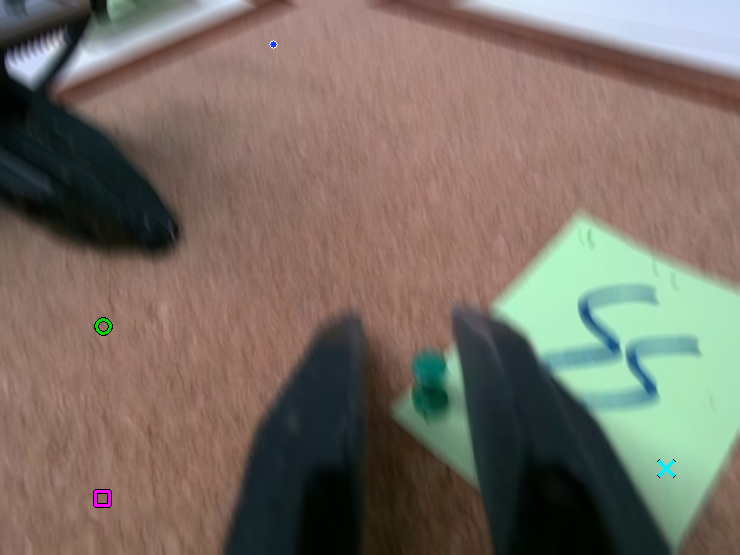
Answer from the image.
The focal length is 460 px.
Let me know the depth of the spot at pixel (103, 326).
123 mm.
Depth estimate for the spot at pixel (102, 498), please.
93 mm.
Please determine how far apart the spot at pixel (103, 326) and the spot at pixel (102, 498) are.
47 mm.
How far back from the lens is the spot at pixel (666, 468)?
83 mm.
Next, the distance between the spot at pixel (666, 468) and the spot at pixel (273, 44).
235 mm.
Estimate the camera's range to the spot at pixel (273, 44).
229 mm.
